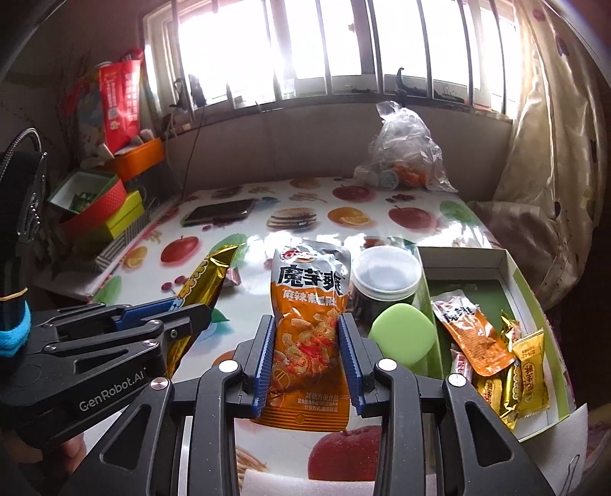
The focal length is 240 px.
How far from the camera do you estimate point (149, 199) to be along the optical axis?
0.594 m

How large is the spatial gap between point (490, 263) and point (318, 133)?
512 mm

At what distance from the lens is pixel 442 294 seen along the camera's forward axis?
24.4 centimetres

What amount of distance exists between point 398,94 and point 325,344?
644 millimetres

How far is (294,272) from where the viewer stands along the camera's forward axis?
14.0 centimetres

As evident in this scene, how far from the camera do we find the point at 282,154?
606 millimetres

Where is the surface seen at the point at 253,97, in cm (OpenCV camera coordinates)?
(-14.4, -45.9, 53.8)

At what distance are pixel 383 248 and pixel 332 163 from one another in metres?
0.440

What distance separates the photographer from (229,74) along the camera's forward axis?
494 mm

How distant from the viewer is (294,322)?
11.6cm

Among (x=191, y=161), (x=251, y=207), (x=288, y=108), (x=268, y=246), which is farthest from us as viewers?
(x=191, y=161)

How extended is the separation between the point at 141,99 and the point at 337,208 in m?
0.727

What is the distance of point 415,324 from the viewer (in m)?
0.158

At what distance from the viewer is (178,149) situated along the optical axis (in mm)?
598

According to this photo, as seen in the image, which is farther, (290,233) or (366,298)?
(290,233)

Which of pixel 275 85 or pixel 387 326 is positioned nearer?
pixel 387 326

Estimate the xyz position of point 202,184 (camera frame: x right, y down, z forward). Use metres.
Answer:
(-0.314, -0.232, 0.654)

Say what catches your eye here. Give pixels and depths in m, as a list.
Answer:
- pale green rounded case (403,335): 0.154 m
